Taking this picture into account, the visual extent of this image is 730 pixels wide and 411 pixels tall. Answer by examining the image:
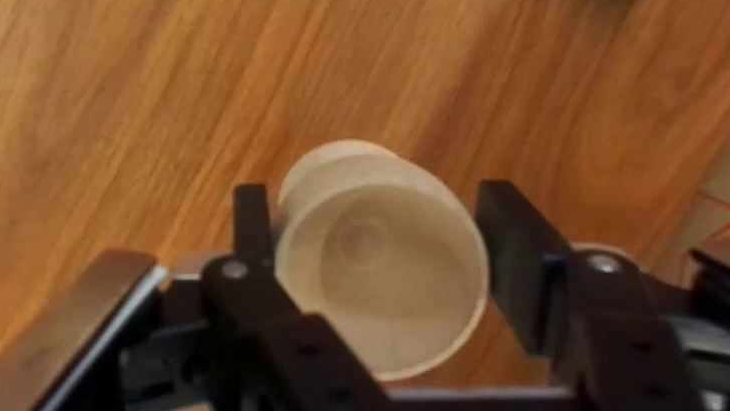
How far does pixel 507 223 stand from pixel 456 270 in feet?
0.053

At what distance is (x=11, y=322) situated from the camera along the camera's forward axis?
226mm

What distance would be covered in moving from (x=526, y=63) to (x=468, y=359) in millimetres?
103

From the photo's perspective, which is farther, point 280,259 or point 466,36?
point 466,36

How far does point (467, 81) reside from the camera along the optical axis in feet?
0.795

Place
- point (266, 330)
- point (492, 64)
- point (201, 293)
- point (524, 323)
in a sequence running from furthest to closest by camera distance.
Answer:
point (492, 64) → point (524, 323) → point (201, 293) → point (266, 330)

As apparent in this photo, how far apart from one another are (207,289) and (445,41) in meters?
0.146

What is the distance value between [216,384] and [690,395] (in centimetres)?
6.8

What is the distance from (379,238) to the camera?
0.547ft

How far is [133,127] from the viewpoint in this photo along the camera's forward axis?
0.722 ft

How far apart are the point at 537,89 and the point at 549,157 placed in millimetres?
23

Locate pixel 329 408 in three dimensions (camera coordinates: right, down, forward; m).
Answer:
(-0.004, 0.023, 0.087)

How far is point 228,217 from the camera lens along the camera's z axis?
0.768 feet

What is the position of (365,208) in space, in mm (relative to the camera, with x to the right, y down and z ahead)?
(0, 0, 164)

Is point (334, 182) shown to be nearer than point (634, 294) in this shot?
No

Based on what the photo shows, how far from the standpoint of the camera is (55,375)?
9.3 centimetres

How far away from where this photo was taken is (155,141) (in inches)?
8.77

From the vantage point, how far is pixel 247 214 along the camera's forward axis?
147mm

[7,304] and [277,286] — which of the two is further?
[7,304]

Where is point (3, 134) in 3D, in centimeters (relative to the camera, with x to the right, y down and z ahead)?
(-11.0, -2.1, 21.1)

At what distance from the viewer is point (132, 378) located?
0.112m

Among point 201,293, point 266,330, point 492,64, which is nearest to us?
point 266,330

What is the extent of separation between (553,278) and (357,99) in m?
0.113
